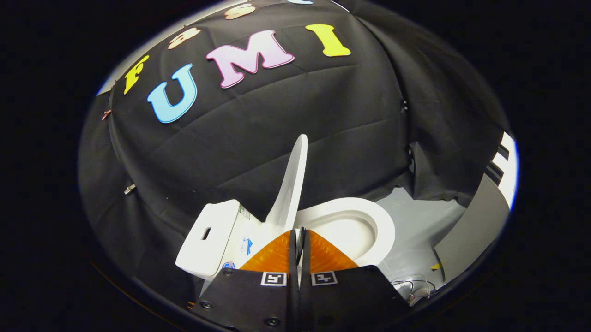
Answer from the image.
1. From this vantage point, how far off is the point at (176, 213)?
around 76.5 centimeters
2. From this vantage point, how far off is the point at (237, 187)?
around 77.2 centimeters
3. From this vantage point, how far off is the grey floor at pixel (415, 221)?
around 73.6 centimeters
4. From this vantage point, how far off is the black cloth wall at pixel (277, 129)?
around 67.5 centimeters
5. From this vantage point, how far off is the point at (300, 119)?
around 67.1 centimeters
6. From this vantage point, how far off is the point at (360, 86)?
around 62.5 centimeters
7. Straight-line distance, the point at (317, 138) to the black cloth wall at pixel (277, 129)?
around 20.7 centimeters
